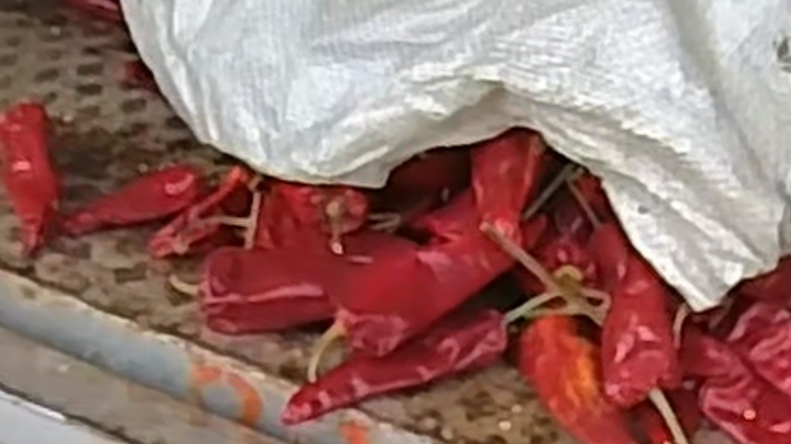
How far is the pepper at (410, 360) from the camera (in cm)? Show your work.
Edges: (289, 398), (508, 329)
Physical size ≈ 8.8 cm
Size in pixels = √((508 − 289)² + (398 − 329)²) = 230 px
Focal length ≈ 1260 px
Depth = focal length × physical size / size in pixels = 1260 × 8.8 / 230 = 48.2 cm
